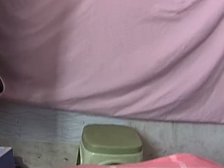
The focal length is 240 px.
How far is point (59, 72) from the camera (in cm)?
99.6
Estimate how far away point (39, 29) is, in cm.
93.5
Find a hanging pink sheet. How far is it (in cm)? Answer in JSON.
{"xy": [94, 13], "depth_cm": 92.5}
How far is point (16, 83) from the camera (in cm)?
100.3
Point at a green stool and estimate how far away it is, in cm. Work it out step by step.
Pixel: (111, 148)
Endpoints: (79, 144), (142, 144)
Size in the image = 142 − 79 = 63 px
Actual size ≈ 24.3 cm
Distance from the camera = focal length × actual size / size in the image = 240 × 24.3 / 63 = 92.6 cm
